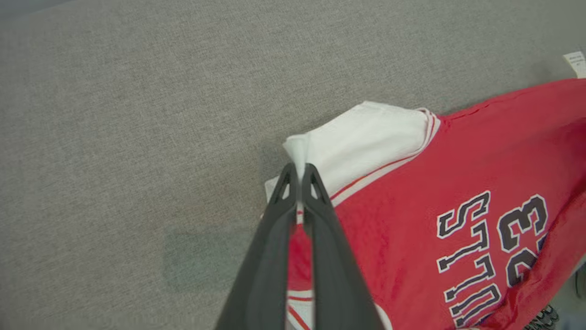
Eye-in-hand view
Estimate the distance from the camera to the point at <403, 65>. (in inches) Roughly is fine. Number only. Answer: 9
Which object has the greater depth, the point at <346, 214> or the point at <333, 27>? Answer: point at <333, 27>
Is the distance from the camera to the point at <486, 255> smaller than the distance from the camera to the point at <53, 237>? Return a boolean. Answer: false
Could you estimate how far the point at <376, 175> is from the camera in inches? Roughly is fine. Number only. Answer: 8
